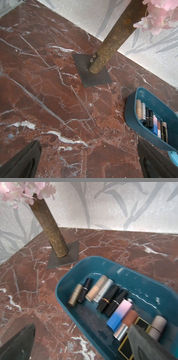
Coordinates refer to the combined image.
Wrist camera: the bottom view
Determine the left-right offset of the teal storage box at pixel (142, 280) from the fingertips. Use a full sentence. Answer: The lateral shift required before the jaws line up with the teal storage box at pixel (142, 280) is 5.3 inches right.
What distance is the lipsticks at pixel (103, 292) from the robot's fingertips? Use a full sentence. Answer: The distance from the fingertips to the lipsticks at pixel (103, 292) is 7.2 inches.
How far does the TCP still need to travel forward to reach the level of the teal storage box at pixel (142, 280)? Use a full sentence. Answer: Counting only the direction the gripper points, the teal storage box at pixel (142, 280) is ahead of the jaw tips by 5.0 inches.
